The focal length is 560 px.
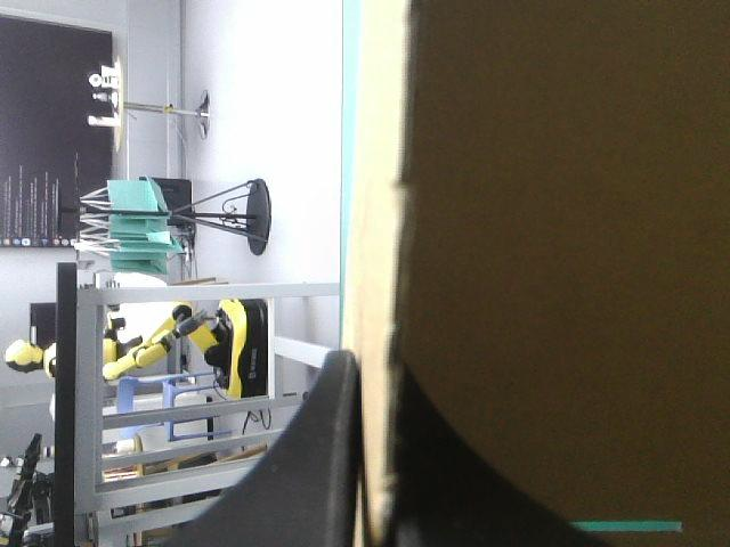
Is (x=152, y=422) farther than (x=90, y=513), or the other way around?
(x=152, y=422)

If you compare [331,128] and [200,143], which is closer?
[331,128]

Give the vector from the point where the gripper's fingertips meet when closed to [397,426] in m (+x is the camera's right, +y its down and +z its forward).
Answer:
(0.004, -0.004, -0.035)

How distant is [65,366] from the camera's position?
1.40 m

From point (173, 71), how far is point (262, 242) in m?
2.34

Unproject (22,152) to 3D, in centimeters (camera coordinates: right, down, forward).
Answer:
(-250.1, -69.3, 422.5)

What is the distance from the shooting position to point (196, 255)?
184.90 inches

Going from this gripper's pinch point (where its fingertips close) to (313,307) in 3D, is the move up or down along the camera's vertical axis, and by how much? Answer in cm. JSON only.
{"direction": "down", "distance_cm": 25.5}

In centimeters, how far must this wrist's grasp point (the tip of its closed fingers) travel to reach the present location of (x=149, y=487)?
169.5

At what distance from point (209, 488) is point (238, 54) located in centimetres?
305.0

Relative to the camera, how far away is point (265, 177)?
332.4cm

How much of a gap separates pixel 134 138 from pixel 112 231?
5.883 ft

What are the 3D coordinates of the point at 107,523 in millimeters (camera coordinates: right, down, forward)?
(-709, 786, 1605)

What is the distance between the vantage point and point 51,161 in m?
4.33

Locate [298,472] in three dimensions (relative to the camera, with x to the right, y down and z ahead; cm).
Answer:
(-0.8, 3.0, 7.4)

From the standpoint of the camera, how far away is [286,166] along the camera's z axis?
3042mm

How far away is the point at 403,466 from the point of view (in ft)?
0.24

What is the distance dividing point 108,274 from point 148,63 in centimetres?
217.6

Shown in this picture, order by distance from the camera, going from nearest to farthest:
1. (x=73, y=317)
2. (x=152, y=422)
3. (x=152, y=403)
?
(x=73, y=317)
(x=152, y=422)
(x=152, y=403)

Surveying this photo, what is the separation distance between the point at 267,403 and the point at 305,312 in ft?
1.62

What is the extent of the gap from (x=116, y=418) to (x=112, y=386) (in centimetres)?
134.2

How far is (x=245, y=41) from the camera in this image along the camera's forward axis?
3.75 m

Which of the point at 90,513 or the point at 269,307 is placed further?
the point at 269,307

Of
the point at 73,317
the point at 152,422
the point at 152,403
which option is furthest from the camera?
the point at 152,403

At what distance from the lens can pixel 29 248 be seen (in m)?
4.24

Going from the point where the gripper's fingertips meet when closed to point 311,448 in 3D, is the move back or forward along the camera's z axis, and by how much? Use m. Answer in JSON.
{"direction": "back", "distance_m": 0.040}

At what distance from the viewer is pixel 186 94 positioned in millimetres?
5003
